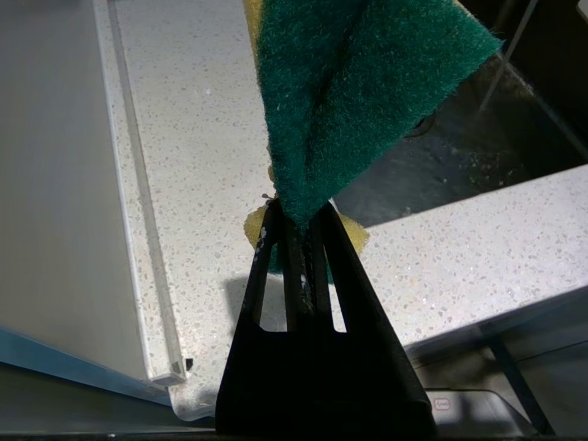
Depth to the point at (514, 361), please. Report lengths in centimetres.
approx. 98.9 centimetres
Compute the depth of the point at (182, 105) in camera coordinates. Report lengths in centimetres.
approx. 38.2 centimetres
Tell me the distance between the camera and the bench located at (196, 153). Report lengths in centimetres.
approx. 36.5 centimetres
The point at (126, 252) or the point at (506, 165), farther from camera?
the point at (506, 165)
